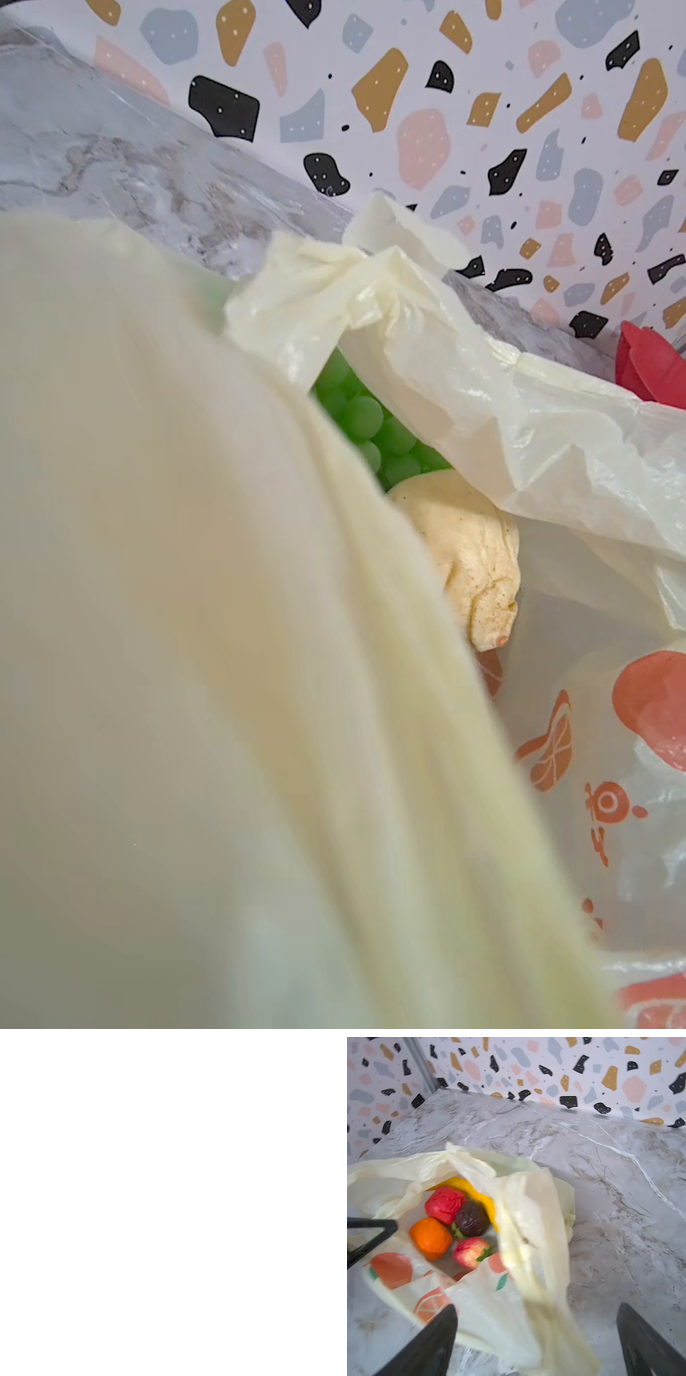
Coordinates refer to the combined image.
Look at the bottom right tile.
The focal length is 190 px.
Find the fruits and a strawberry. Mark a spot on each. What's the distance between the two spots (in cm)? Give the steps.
Fruits: at (444, 1204), depth ≈ 34.1 cm
Strawberry: at (471, 1252), depth ≈ 30.7 cm
Gap in the image plane ≈ 9.4 cm
Depth gap = 34.1 - 30.7 = 3.4 cm
Straight-line distance = √(gap in the image plane² + depth gap²) = √(9.4² + 3.4²) = 10.0 cm
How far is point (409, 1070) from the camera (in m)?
0.63
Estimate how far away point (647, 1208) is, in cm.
36.6
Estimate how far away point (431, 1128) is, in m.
0.57
